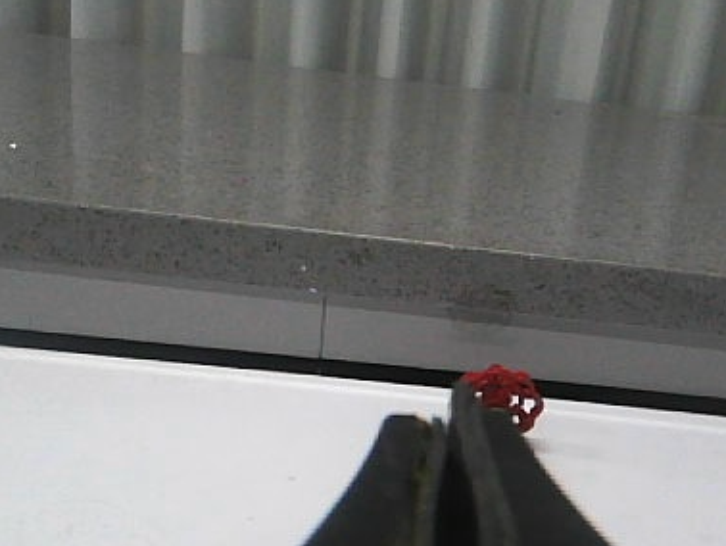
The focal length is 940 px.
[request] Which is farther out, pixel (262, 191) or pixel (25, 468)?
[reply] pixel (262, 191)
[request] Which of pixel (191, 479) and pixel (700, 368) is at the front, depth-wise?
[reply] pixel (191, 479)
[request] please estimate depth for pixel (139, 4)
I need it in mm.
[reply] 1119
[request] Estimate the distance between the camera and pixel (177, 20). I need it in mm.
[reply] 1123
[request] Camera-to-pixel (678, 14) range? I need it in mm.
[reply] 1046
